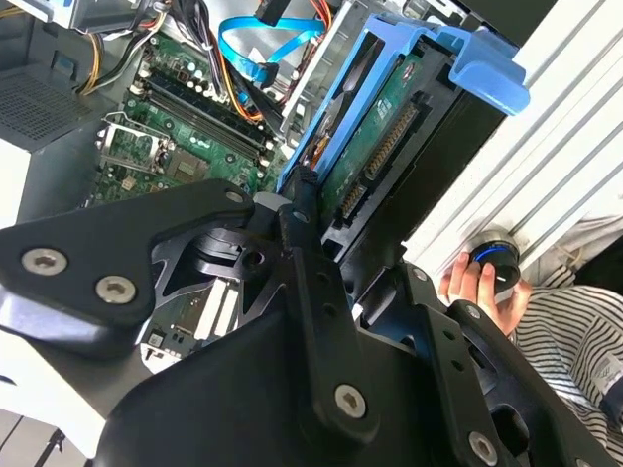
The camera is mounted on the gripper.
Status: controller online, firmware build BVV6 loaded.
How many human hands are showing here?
One
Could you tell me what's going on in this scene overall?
A black mechanical gripper is reaching into an opened computer, with its green circuit board and colourful cables exposed. Off to the right, someone in stripes has a hand on a round black object with a blue glow, next to a white ridged surface.
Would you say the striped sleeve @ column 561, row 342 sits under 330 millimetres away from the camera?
No
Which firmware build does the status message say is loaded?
The loaded firmware build is BVV6.
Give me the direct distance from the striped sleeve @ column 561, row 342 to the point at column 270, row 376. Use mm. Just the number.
870
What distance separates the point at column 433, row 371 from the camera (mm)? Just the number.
81
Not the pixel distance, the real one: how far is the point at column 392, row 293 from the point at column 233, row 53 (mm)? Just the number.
188
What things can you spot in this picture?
I can see a black gripper, an opened computer with a green circuit board, cables, a blue plastic bracket, and a person's hand on a round black object.
